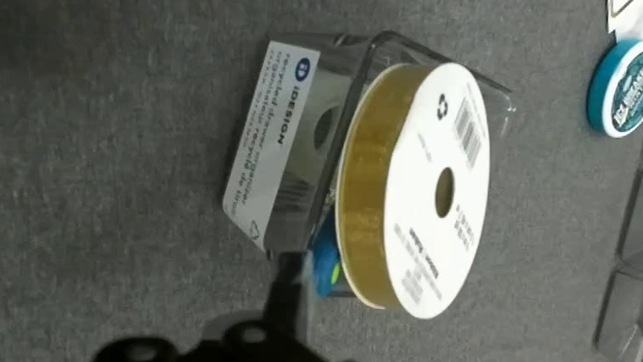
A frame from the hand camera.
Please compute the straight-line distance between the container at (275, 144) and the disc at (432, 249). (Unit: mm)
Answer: 75mm.
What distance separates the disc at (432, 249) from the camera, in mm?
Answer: 232mm.
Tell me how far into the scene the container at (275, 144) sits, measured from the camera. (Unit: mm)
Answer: 253mm.
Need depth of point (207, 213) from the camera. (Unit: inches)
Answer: 11.3in.
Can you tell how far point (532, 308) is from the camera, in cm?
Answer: 53.0cm.
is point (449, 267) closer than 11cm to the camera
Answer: No.
